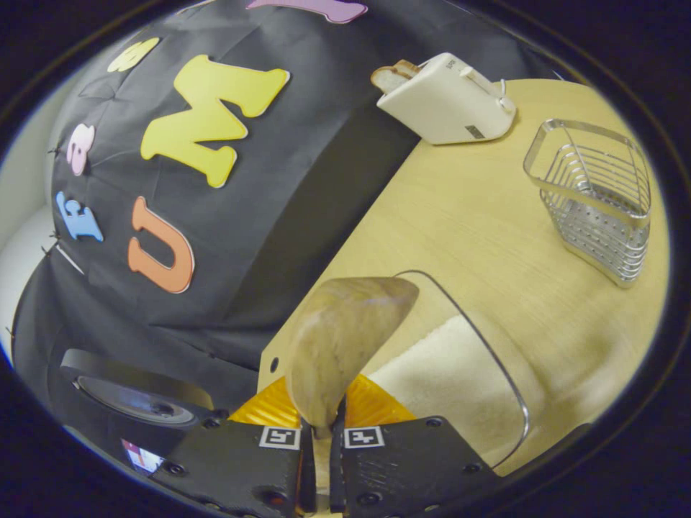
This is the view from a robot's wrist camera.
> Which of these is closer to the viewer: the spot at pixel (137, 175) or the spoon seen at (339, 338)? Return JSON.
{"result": "spoon seen at (339, 338)"}
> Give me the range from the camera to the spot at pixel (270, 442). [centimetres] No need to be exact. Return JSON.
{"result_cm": 5}
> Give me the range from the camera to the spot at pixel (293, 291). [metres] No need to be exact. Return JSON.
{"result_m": 0.71}
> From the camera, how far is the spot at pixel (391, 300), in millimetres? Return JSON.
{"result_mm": 77}
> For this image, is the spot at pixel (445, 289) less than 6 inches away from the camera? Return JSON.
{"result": false}
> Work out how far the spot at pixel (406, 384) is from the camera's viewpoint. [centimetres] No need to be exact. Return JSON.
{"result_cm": 23}
